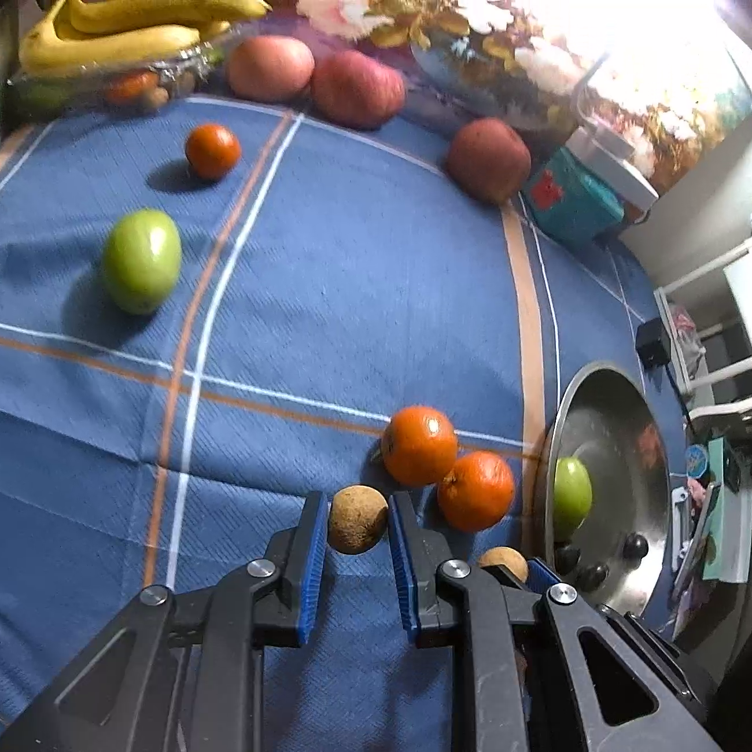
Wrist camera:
> To wedge a folded napkin into the gap between the green fruit located at [143, 246] and the small orange located at [419, 439], which side of the green fruit located at [143, 246] should it go against, from the camera's view: left or right?
Right.
> If you packed items into a bag while scanning the picture left to right, would the small orange located at [419, 439] go in after the green fruit located at [143, 246]?
Yes.
> Moving the metal bowl located at [605, 427] the greatest distance sideways to touch a side border, which border, right or left, would it touch?
Left.
> In a top-to-bottom list of what's in the photo, would the small orange located at [419, 439] be placed after the green fruit located at [143, 246]?
Yes.
